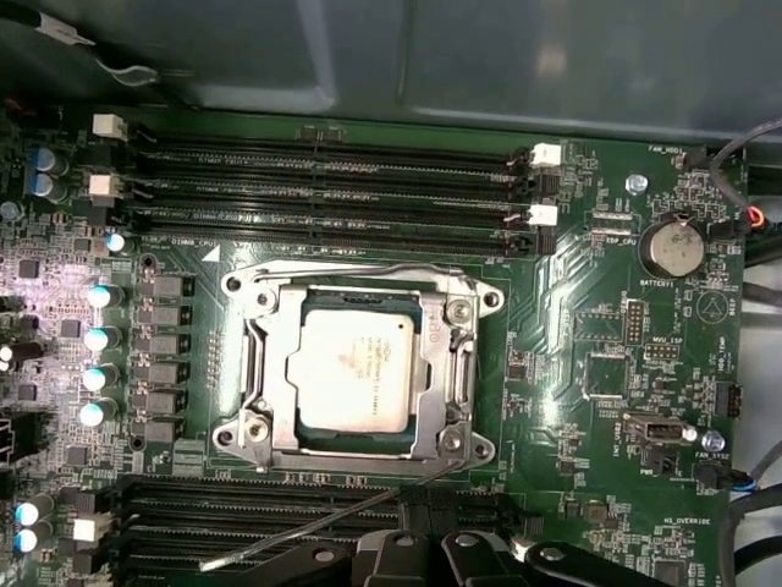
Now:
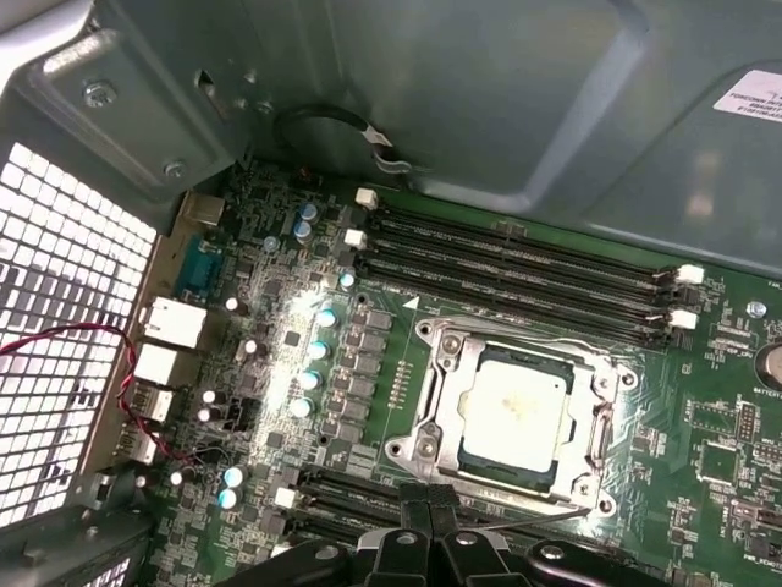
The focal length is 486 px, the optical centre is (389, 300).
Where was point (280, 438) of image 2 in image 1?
[84, 452]
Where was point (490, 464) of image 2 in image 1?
[337, 433]
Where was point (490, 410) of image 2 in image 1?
[326, 370]
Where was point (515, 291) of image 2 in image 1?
[338, 216]
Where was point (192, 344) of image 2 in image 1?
out of view
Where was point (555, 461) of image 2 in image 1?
[412, 415]
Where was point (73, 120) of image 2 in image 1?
out of view
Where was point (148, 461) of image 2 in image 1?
out of view
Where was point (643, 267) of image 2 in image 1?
[493, 154]
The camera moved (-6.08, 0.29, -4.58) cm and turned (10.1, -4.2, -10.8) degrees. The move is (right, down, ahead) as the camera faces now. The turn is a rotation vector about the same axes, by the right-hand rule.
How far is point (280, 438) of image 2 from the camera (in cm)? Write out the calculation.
In image 1: (84, 452)
Lens distortion: small
Without the rotation = (84, 452) rotated by (-10.1, 4.2, 10.8) degrees = (84, 483)
Parallax in x = 84 − 280 = -196 px
Pixels from centre = 84 − 389 = -305 px
Depth = (focal length × move right − pixels from centre × move ahead) / parallax = (486 × (-6.08) − (-305) × (-4.58)) / (-196) = (-2954.88 − 1396.9) / (-196) = -4351.78 / (-196) = 22.2 cm
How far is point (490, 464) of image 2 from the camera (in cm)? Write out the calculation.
In image 1: (337, 433)
Lens distortion: small
Without the rotation = (337, 433) rotated by (-10.1, 4.2, 10.8) degrees = (337, 519)
Parallax in x = 337 − 490 = -153 px
Pixels from centre = 337 − 389 = -52 px
Depth = (focal length × move right − pixels from centre × move ahead) / parallax = (486 × (-6.08) − (-52) × (-4.58)) / (-153) = (-2954.88 − 238.16) / (-153) = -3193.04 / (-153) = 20.9 cm
